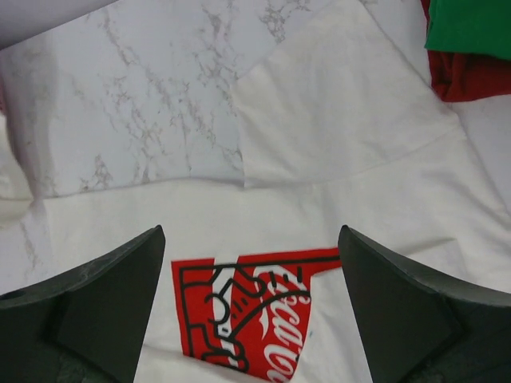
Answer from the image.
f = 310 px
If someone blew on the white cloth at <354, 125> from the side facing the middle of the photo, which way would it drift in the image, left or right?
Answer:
Right
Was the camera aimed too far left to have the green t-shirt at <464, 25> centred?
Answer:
Yes
